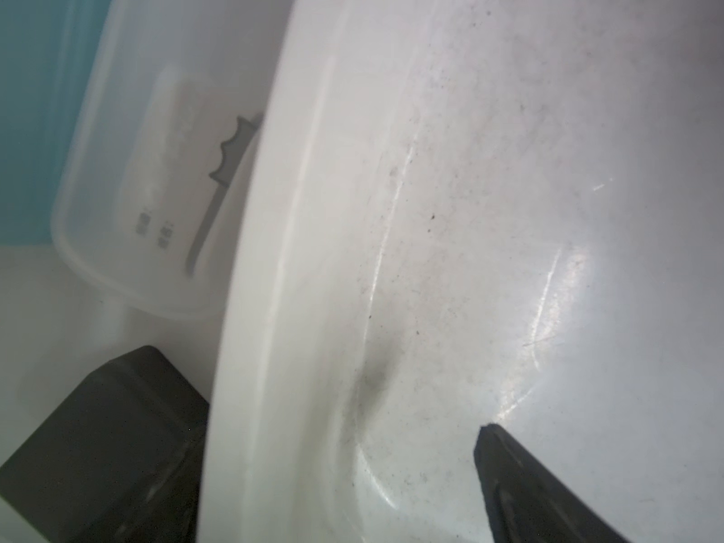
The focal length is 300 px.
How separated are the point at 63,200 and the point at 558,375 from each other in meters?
0.211

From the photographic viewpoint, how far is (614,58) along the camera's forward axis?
11.0 centimetres

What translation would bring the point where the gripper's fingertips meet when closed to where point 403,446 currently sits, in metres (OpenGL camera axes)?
(0.021, -0.020, -0.035)

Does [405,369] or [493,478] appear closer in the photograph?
[493,478]

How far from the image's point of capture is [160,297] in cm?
12.5

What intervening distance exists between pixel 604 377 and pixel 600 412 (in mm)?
14

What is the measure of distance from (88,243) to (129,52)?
73 mm

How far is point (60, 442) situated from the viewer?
11.7 centimetres

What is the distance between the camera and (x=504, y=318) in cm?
12.5

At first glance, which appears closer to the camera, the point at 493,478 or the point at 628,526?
the point at 493,478

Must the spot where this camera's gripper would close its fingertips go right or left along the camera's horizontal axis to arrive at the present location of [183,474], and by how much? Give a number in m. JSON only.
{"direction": "left", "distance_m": 0.041}

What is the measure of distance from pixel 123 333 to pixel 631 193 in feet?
0.703

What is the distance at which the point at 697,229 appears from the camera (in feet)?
0.377

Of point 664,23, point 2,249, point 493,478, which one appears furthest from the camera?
point 2,249

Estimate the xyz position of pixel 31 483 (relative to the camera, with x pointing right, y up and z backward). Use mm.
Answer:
(-132, -79, -117)

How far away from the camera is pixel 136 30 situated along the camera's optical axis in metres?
0.108

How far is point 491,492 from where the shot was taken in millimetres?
87

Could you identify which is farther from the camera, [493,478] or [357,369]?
[357,369]

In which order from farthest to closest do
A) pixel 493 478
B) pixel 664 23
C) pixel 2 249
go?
1. pixel 2 249
2. pixel 664 23
3. pixel 493 478

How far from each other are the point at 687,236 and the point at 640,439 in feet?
0.251

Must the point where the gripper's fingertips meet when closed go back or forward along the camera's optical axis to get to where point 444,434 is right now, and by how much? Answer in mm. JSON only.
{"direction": "forward", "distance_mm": 33}

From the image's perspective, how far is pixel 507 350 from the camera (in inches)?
4.96

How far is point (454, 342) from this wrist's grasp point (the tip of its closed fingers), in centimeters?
5.5

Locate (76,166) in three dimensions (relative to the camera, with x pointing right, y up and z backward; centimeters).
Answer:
(-11.3, 3.9, -11.5)

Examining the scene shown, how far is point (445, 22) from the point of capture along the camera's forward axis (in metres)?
0.105

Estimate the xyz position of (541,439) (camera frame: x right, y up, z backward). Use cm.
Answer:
(7.3, -6.4, -12.7)

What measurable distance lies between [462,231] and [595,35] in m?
0.077
